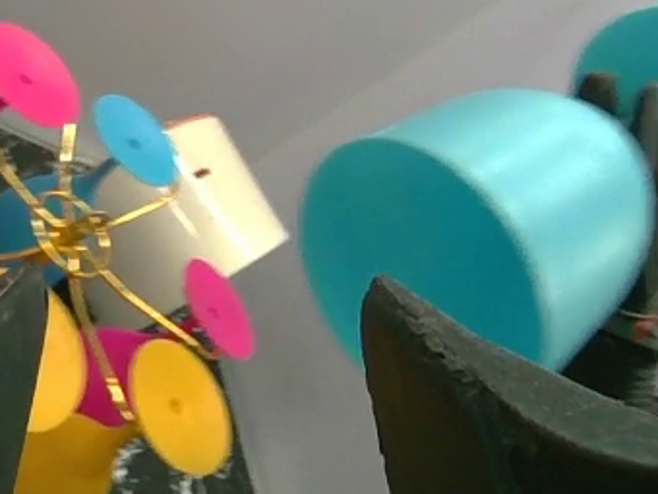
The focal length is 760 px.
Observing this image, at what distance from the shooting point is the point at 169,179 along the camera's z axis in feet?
1.65

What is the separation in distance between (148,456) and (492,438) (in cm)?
84.4

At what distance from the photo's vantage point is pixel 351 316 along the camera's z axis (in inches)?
8.79

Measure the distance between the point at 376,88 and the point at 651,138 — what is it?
89.9 centimetres

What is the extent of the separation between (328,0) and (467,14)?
221 millimetres

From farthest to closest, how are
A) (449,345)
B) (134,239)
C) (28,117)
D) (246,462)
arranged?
(246,462) > (134,239) > (28,117) > (449,345)

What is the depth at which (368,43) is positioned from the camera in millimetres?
1080

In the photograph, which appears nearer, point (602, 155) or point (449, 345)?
point (449, 345)

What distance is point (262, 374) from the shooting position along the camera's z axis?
1.10 metres

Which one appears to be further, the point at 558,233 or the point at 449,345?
the point at 558,233

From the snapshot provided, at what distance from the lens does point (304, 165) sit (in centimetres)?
118.4

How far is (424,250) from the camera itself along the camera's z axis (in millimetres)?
197

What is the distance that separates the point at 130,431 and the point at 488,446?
1.239 feet

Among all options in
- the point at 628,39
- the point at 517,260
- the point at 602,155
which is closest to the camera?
the point at 517,260

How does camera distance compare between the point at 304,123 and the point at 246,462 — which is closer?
the point at 246,462

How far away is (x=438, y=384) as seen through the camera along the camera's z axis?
101 mm

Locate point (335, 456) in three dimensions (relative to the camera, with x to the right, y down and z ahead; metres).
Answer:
(0.005, 0.268, 1.018)

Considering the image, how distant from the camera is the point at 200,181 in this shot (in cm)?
78.1

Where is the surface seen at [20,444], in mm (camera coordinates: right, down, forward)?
(-53, 34, 127)

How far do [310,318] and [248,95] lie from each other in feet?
1.09

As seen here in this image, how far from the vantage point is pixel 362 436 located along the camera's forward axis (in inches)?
39.62

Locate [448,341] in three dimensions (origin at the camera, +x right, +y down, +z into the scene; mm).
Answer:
(15, 12, 105)

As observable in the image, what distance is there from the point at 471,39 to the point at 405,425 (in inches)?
40.62
